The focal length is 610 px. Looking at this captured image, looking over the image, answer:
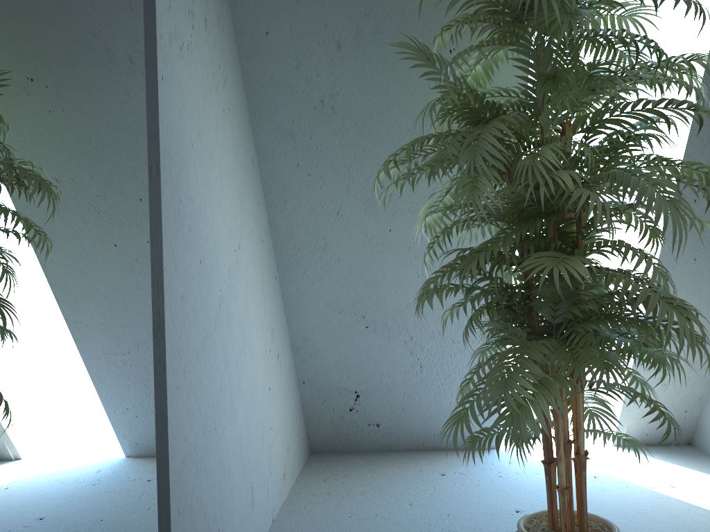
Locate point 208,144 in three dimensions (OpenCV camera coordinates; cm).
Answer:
(-46, -38, 194)

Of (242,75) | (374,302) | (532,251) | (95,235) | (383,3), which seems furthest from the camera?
(374,302)

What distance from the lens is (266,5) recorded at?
2275mm

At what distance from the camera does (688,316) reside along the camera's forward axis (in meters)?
1.36

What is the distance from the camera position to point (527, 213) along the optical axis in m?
1.76

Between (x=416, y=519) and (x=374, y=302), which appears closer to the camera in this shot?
(x=416, y=519)

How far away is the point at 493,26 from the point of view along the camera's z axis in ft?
5.82

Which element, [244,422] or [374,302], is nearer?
[244,422]

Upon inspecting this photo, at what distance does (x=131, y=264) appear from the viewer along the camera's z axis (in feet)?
4.54

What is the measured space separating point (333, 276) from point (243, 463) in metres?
1.05

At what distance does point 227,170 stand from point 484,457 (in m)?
2.27

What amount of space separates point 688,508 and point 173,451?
86.7 inches

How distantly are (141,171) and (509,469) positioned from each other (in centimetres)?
256

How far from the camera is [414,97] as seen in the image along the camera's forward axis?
245cm

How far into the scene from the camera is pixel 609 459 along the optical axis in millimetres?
3330

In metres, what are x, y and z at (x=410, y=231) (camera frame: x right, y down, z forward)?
(0.25, -0.16, 2.81)

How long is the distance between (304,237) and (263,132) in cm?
53

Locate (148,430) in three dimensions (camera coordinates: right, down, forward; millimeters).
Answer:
(-482, 384, 1433)

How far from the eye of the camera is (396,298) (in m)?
3.03

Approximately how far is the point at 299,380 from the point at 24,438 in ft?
8.01

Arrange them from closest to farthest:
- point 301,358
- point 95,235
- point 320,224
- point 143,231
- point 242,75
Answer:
point 95,235
point 143,231
point 242,75
point 320,224
point 301,358

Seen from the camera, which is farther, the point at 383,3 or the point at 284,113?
the point at 284,113

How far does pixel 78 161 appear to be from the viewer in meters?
1.17
